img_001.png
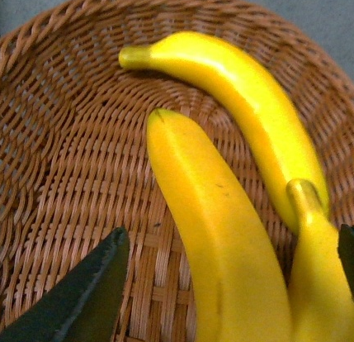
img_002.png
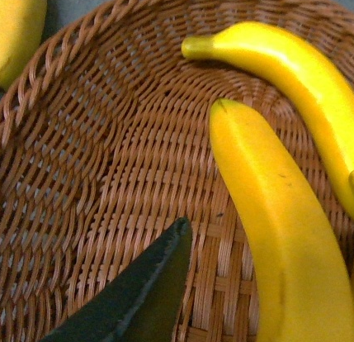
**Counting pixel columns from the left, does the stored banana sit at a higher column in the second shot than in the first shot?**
Yes.

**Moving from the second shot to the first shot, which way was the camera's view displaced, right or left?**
Right.

